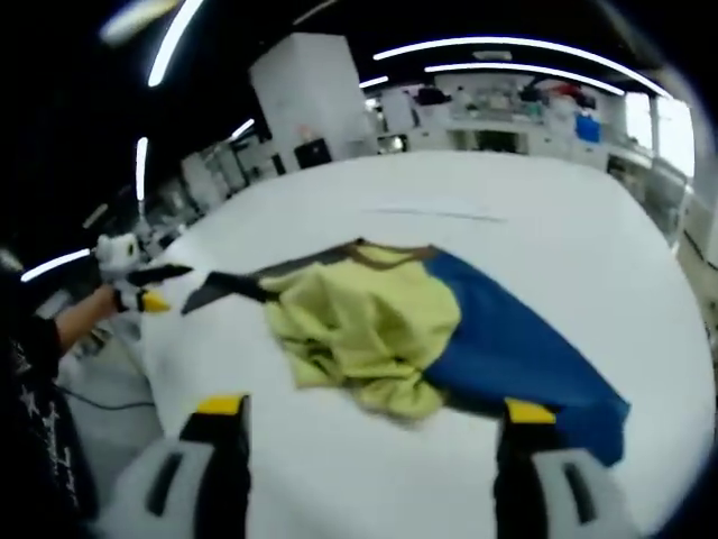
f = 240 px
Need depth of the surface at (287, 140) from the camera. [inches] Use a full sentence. In this image, the depth of the surface at (287, 140) is roughly 99.6 inches.
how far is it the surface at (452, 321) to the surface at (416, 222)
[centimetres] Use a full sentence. The estimated distance from the surface at (416, 222) to the surface at (452, 321) is 24.9 centimetres.
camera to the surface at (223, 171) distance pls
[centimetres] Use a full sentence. Along the camera's viewing axis, the surface at (223, 171) is 456.6 centimetres out.
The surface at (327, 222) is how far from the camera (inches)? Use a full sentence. The distance between the lens and the surface at (327, 222) is 20.2 inches.
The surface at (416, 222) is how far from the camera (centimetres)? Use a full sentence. The depth of the surface at (416, 222) is 40.9 centimetres.
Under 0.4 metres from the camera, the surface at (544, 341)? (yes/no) yes
